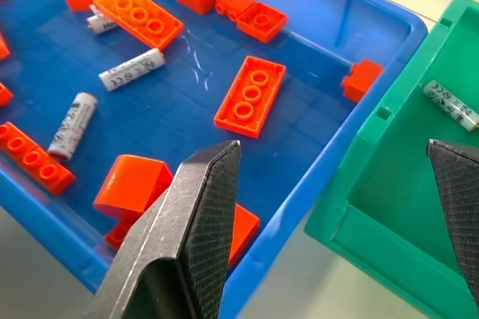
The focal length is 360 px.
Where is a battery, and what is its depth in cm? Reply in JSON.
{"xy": [65, 143], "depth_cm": 21.4}
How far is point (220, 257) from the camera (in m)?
0.08
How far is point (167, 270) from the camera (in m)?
0.06
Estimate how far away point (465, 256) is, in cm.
8.1
